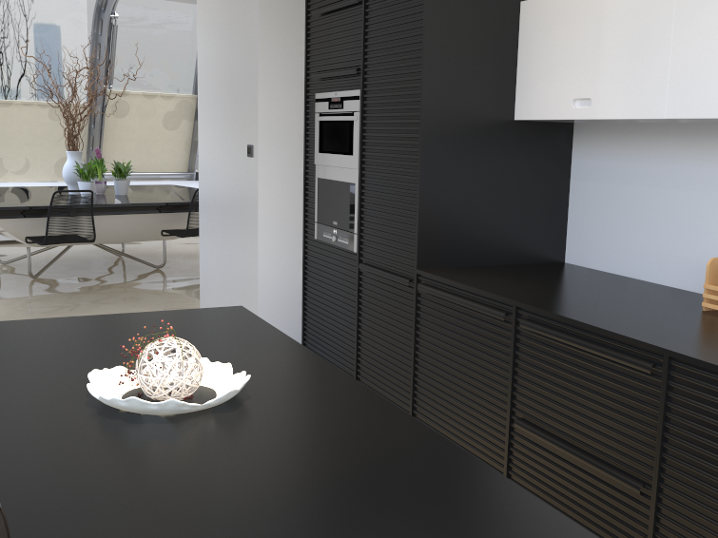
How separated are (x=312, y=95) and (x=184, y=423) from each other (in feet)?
11.0

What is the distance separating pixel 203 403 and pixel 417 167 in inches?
83.2

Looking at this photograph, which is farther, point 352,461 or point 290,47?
point 290,47

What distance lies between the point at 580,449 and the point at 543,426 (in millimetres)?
197

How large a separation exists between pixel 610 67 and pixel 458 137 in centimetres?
74

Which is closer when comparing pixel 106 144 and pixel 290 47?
pixel 290 47

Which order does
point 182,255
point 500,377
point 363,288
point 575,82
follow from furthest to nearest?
point 182,255 > point 363,288 > point 575,82 > point 500,377

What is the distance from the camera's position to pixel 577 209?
3952 mm

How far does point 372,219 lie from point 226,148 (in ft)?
5.49

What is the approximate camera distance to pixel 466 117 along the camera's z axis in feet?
12.2

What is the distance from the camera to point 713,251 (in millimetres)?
3218

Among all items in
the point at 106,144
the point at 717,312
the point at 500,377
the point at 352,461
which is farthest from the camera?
the point at 106,144

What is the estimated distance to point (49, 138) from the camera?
35.8ft

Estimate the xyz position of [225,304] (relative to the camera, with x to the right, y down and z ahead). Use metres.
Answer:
(-0.88, 0.24, 5.63)

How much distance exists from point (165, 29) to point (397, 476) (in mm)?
10748

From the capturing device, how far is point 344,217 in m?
4.42

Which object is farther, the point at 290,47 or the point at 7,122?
the point at 7,122

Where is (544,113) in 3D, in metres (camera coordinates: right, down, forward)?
(0.80, -0.67, 3.60)

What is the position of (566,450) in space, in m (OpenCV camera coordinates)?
(0.69, 0.61, 2.78)

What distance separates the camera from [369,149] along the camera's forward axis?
13.6 feet

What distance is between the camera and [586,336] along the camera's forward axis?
106 inches

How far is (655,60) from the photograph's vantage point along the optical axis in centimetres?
300

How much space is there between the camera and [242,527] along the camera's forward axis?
1.24 m
